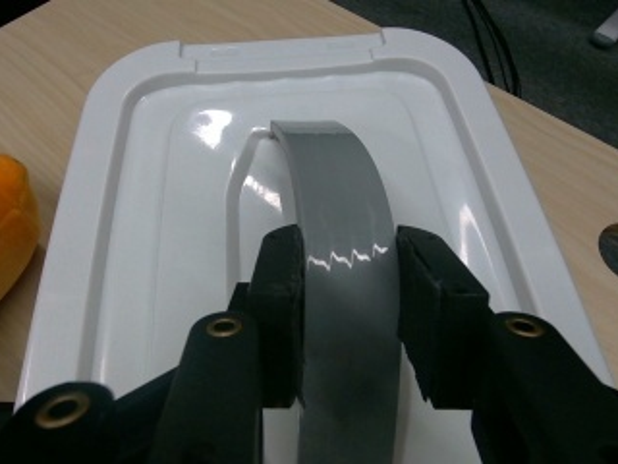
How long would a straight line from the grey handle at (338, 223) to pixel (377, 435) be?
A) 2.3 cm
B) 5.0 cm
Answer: B
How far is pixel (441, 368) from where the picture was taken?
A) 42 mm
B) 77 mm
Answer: B
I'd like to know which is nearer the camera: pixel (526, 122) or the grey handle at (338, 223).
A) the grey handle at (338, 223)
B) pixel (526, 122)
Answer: A
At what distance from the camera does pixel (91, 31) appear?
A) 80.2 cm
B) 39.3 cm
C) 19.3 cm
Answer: B
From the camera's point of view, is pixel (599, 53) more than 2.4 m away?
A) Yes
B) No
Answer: B
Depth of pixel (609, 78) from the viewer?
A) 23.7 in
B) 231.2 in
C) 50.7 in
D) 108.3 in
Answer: C
